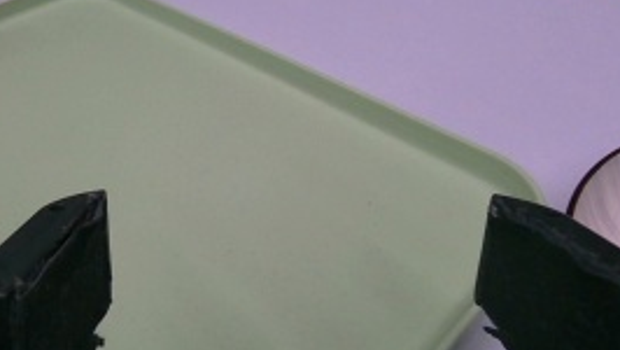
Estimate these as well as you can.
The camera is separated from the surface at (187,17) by 12.8 in.
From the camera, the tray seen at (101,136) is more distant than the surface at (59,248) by 7.3 in.
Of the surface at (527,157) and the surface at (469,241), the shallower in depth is the surface at (469,241).
